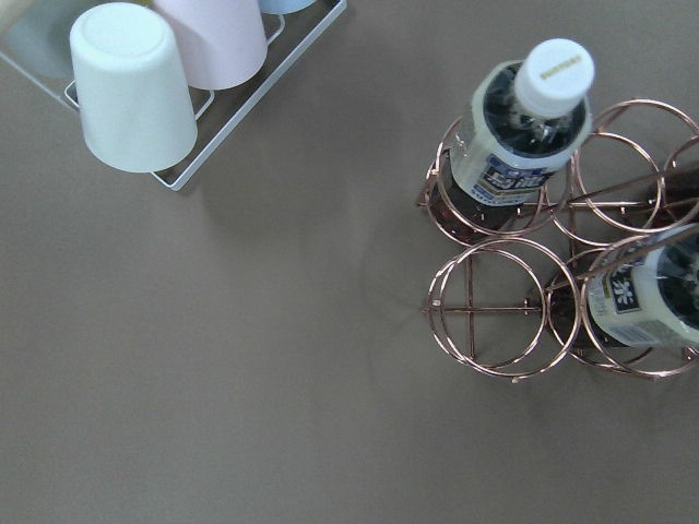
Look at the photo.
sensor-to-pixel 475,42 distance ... 444 mm
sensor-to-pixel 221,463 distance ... 414 mm
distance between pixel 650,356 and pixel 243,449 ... 342 mm
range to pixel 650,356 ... 416 mm
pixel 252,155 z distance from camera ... 438 mm
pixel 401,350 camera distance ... 420 mm
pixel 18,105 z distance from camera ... 444 mm
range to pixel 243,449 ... 415 mm
